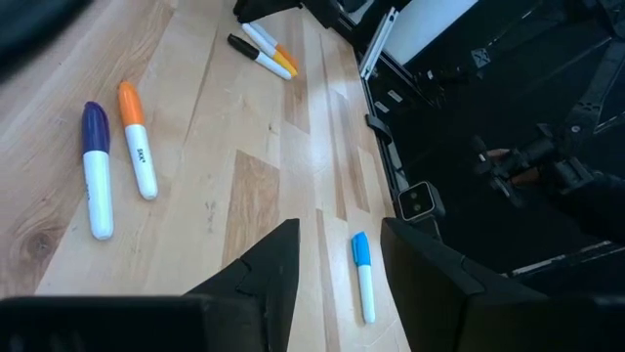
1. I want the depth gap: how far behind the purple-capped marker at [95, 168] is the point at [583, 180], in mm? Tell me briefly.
The extra depth of the point at [583, 180] over the purple-capped marker at [95, 168] is 235 mm.
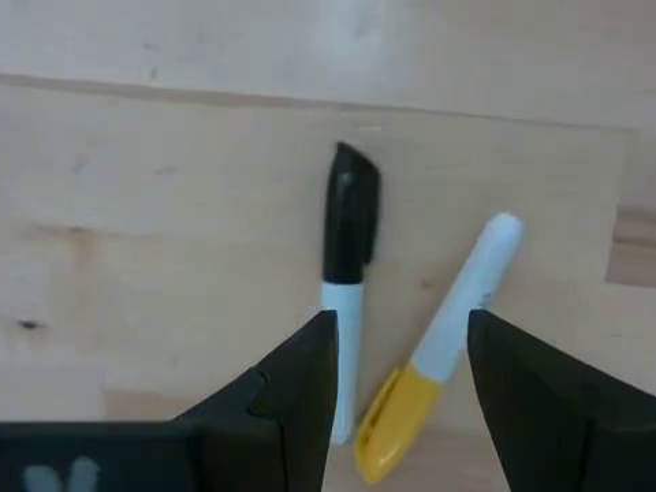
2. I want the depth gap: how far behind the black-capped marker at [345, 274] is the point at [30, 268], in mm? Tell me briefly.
The extra depth of the point at [30, 268] over the black-capped marker at [345, 274] is 23 mm.
